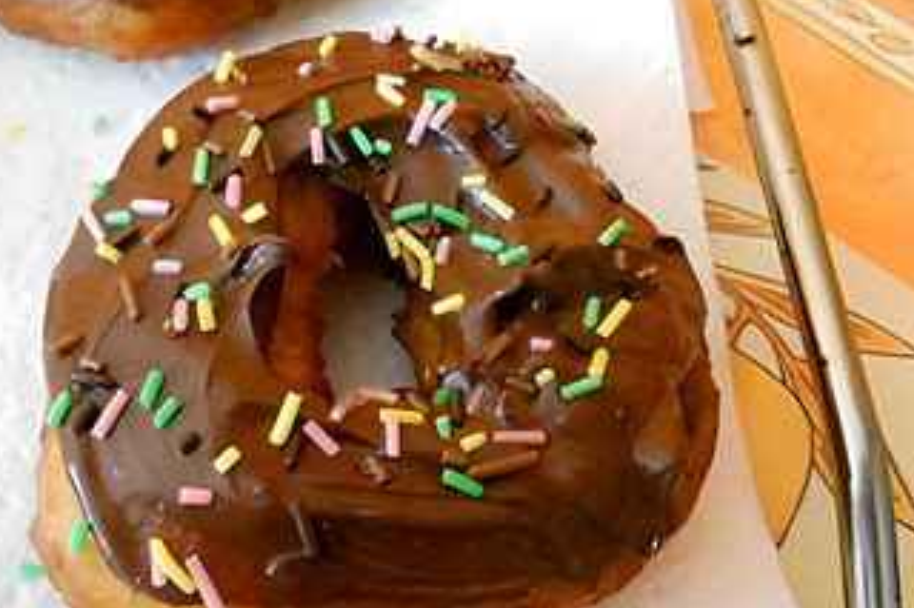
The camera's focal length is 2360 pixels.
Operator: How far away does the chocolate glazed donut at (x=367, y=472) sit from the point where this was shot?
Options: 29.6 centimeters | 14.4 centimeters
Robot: 29.6 centimeters
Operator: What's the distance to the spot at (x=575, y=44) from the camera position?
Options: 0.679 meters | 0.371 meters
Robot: 0.371 meters
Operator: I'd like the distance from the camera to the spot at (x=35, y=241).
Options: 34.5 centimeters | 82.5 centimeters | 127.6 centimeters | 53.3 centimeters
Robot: 34.5 centimeters
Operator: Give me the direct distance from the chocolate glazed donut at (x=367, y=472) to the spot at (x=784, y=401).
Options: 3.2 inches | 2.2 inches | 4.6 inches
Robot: 3.2 inches
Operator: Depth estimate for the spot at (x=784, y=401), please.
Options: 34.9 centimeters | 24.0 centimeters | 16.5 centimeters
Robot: 34.9 centimeters
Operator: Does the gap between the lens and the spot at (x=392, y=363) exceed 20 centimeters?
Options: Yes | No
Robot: Yes
